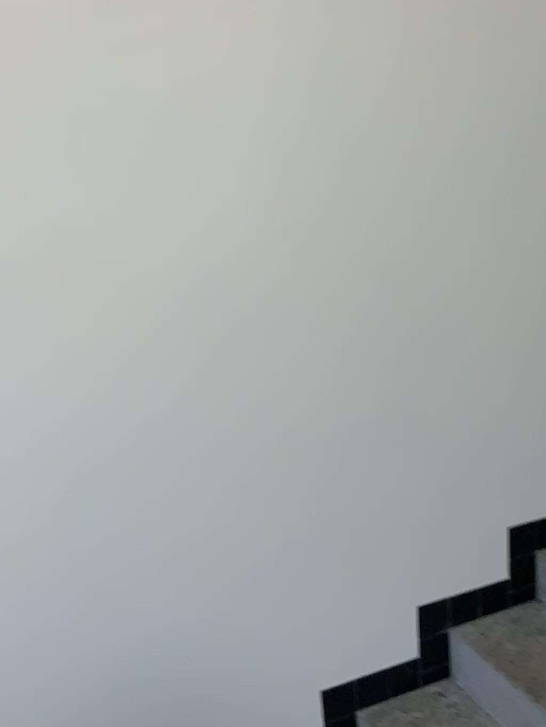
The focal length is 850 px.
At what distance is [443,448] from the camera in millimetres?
2211

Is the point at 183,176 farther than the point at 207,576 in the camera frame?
No

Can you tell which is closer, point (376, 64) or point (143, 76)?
point (143, 76)

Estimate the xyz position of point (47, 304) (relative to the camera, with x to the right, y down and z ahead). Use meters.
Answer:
(-0.46, -0.12, 1.75)

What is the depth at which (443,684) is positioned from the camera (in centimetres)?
230

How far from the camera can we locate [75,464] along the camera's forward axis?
1.84 m

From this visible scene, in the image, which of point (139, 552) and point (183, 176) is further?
point (139, 552)

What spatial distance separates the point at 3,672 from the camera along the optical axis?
1.87m

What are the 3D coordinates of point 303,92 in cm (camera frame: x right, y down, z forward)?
(7, -59, 187)

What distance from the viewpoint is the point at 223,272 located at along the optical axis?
1.89 m

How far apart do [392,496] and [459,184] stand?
0.80 m

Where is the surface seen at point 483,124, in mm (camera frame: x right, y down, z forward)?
(513, -582, 2063)

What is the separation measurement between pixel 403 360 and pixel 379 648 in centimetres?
79

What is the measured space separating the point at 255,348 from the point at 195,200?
0.36 metres

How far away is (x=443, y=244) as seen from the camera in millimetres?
2086

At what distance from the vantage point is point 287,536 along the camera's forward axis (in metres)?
2.08

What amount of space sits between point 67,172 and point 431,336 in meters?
0.96

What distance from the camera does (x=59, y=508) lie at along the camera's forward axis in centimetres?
185

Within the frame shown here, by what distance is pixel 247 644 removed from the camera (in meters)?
2.10

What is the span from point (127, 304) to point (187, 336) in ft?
0.50

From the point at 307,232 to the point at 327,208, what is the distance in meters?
0.07
